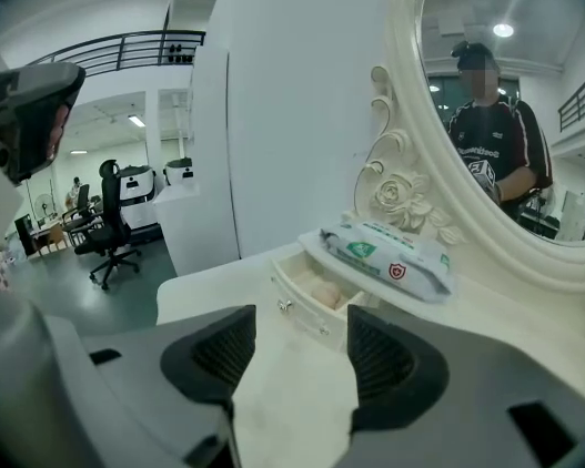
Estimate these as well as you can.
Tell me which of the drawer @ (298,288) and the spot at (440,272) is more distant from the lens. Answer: The drawer @ (298,288).
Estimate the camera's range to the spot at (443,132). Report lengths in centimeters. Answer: The camera is 16.0 cm from the spot at (443,132).
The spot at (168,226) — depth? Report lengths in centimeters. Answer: It's about 114.2 cm away.
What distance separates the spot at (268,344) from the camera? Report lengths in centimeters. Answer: Its depth is about 21.8 cm.
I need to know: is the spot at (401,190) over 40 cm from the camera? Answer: no
